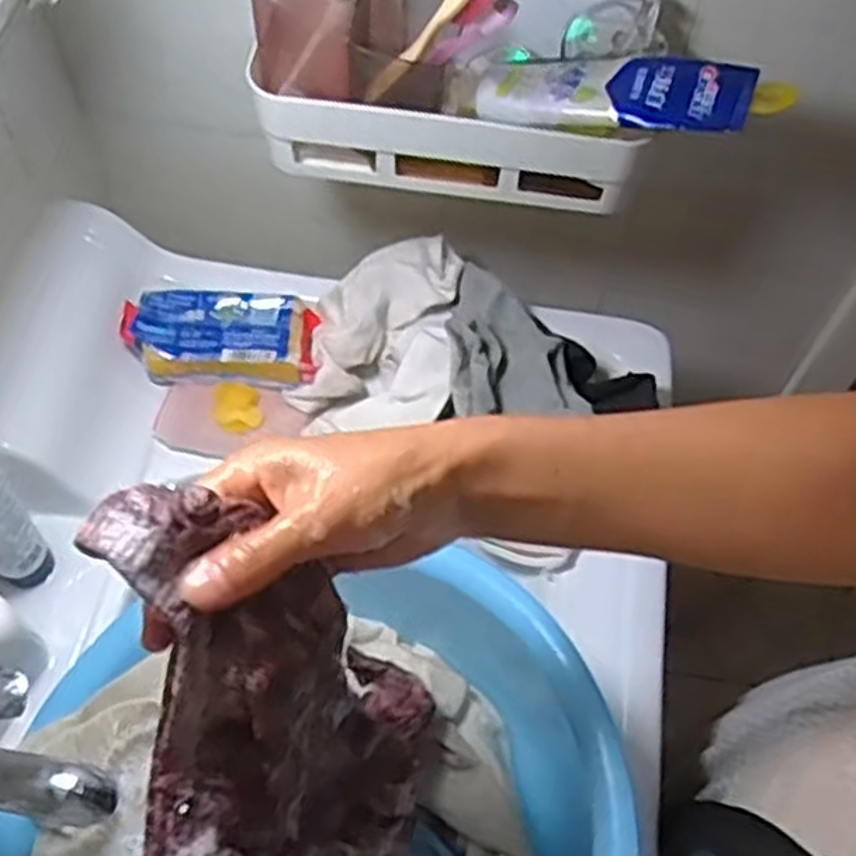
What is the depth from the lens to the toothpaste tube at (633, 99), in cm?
56.6
